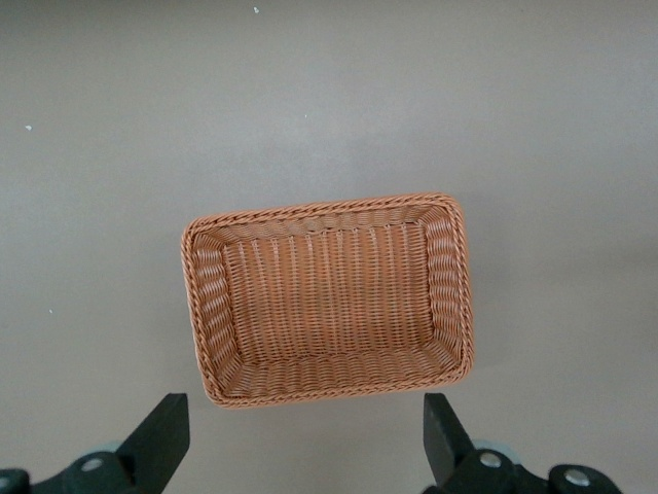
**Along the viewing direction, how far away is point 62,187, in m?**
Roughly 0.524m.

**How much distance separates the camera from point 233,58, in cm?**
Roughly 51.3cm.

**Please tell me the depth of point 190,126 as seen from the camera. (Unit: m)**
Roughly 0.521m.

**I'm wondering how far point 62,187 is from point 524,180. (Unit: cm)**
Roughly 62.1cm.

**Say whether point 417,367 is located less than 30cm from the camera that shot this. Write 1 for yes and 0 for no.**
0

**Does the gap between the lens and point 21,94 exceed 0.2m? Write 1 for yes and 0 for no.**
1

